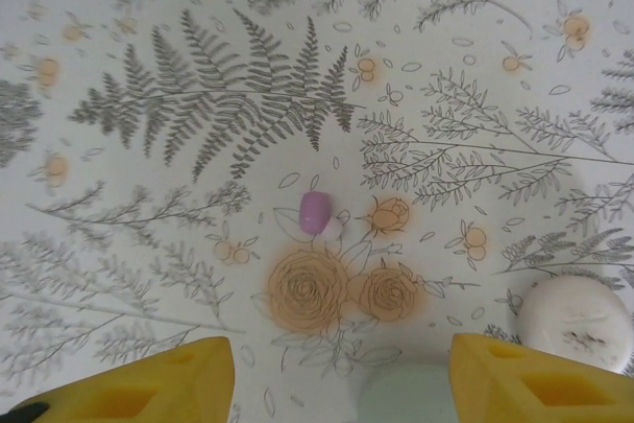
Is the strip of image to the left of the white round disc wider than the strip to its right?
Yes
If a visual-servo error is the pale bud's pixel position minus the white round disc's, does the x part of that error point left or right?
Left
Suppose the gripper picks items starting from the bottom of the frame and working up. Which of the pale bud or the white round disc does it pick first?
The white round disc
